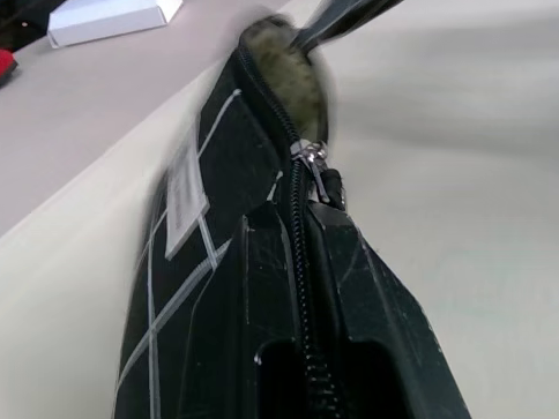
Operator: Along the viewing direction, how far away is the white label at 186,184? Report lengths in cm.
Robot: roughly 15.5 centimetres
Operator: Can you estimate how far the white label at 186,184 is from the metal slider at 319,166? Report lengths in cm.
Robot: roughly 6.4 centimetres
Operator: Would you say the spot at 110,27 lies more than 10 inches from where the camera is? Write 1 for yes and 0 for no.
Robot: 1
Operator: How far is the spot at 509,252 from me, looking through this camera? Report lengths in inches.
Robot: roughly 7.4 inches
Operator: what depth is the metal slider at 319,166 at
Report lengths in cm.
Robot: roughly 10.6 centimetres
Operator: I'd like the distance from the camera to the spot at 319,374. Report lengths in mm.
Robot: roughly 65 millimetres
